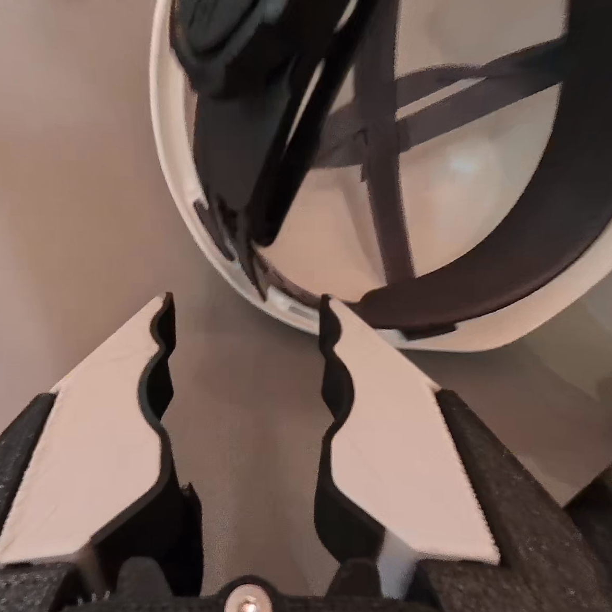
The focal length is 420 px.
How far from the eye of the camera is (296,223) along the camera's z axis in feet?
0.79

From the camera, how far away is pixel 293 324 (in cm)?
22.1

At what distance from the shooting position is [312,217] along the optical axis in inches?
9.68

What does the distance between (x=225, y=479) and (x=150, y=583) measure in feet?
0.50

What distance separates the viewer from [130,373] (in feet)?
0.30

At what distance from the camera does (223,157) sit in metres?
0.14

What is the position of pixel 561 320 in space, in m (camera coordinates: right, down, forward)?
(0.219, 0.016, 0.402)

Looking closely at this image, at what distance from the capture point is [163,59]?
171 millimetres

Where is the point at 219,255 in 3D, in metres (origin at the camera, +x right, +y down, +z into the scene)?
(-0.041, -0.023, 0.191)

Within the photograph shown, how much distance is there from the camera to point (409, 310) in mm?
253

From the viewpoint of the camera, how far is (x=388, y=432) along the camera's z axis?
8.3cm

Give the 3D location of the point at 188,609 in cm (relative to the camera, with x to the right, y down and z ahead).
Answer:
(-1.5, 3.7, 4.7)

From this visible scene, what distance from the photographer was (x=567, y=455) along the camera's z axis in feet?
1.02
